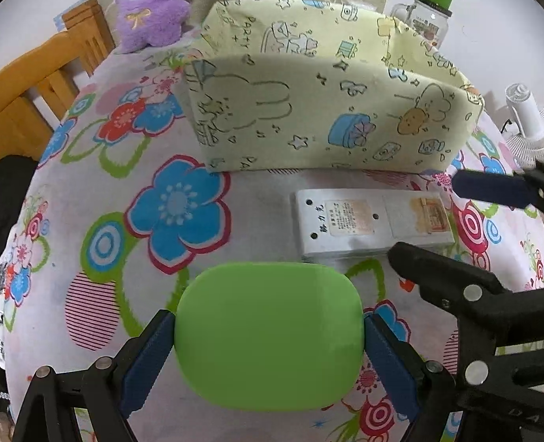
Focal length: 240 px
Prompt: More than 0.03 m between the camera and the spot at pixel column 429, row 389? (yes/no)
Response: yes

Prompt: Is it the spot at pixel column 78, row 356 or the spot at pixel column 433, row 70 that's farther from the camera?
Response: spot at pixel column 433, row 70

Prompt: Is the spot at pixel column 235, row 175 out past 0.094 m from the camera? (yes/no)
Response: yes

